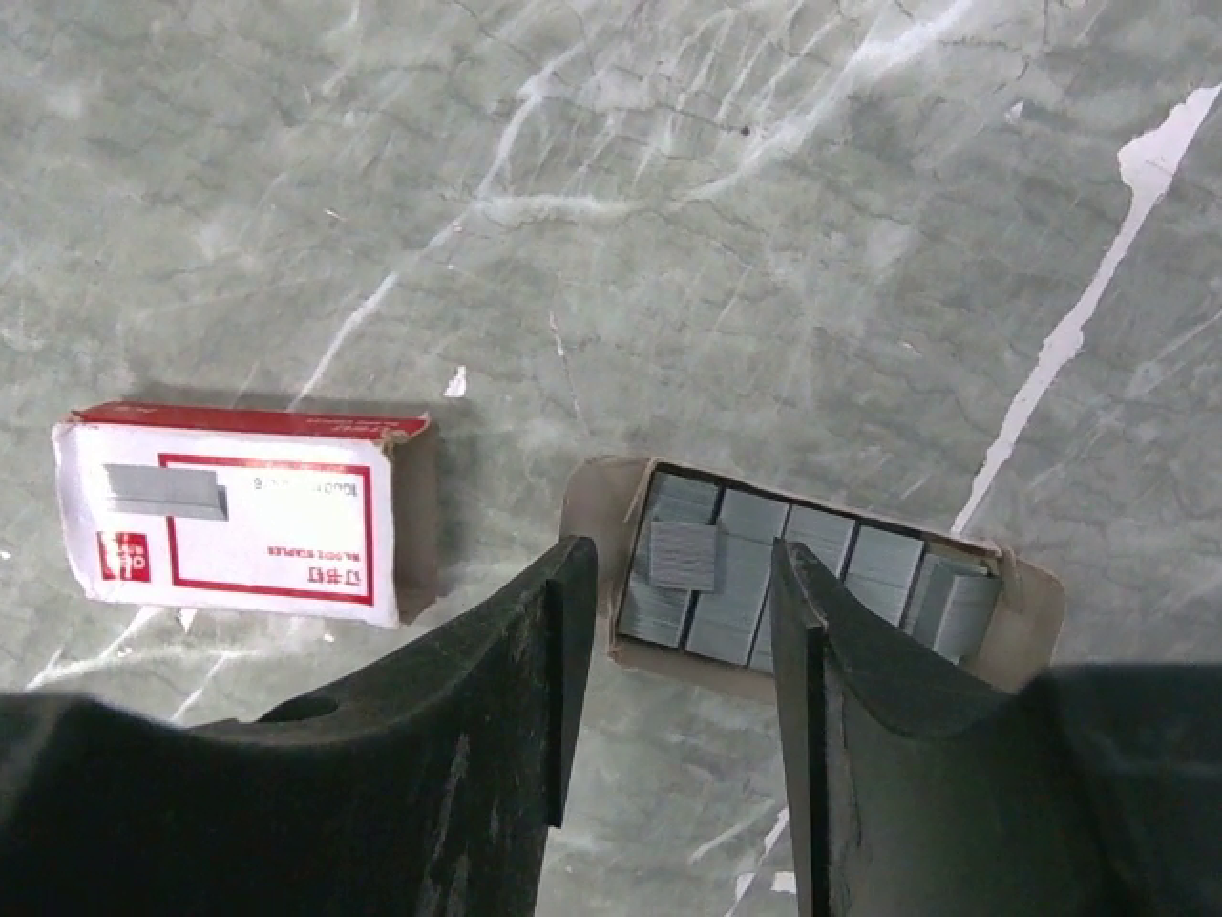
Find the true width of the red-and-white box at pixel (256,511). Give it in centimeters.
About 3.8 cm across.

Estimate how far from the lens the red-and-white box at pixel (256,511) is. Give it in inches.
Looks like 6.1 in.

